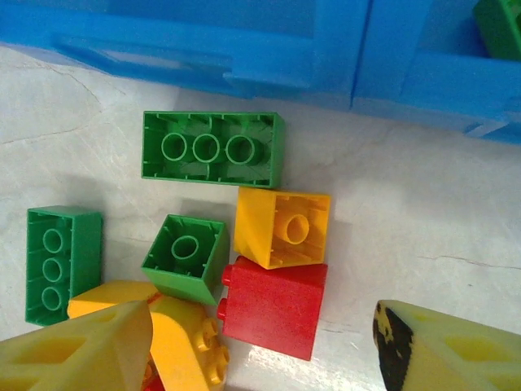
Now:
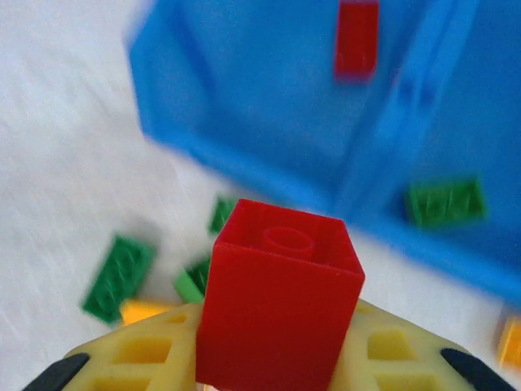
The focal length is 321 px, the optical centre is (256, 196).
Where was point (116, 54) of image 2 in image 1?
out of view
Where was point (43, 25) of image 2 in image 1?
out of view
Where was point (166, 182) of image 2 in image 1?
[86, 115]
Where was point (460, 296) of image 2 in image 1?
out of view
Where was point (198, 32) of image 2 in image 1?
out of view
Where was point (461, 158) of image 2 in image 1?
out of view
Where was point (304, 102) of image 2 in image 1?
out of view
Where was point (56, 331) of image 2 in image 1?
hidden
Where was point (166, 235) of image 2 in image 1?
[108, 191]
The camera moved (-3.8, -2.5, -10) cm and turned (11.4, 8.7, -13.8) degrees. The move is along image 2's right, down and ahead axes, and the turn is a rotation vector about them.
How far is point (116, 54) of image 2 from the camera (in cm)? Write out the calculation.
In image 1: out of view, so can't triangulate
Depth ≈ 30.3 cm
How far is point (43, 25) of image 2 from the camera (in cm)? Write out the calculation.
In image 1: out of view, so can't triangulate
Depth ≈ 31.6 cm
